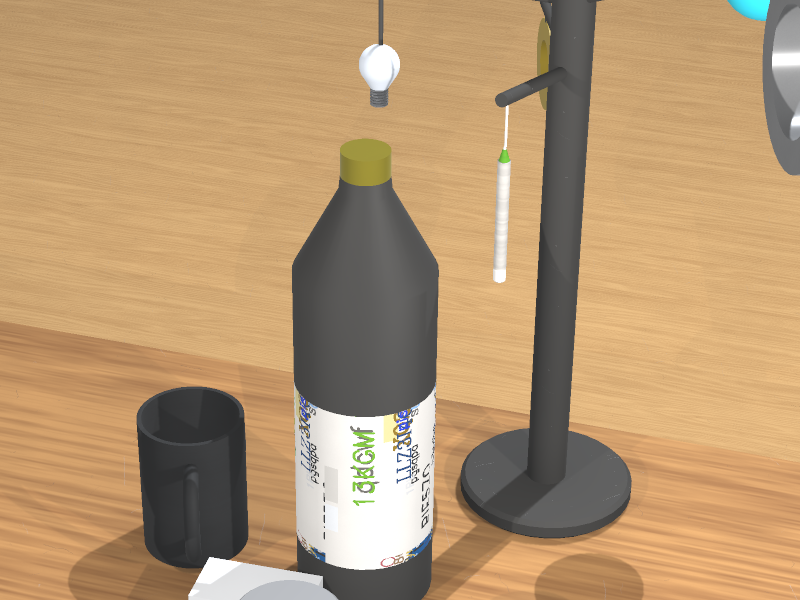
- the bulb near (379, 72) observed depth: 1.2 meters
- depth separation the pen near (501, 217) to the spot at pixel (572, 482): 0.2 meters
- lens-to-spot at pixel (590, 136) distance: 3.4 meters
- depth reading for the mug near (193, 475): 1.2 meters
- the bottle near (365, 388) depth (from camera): 1.2 meters
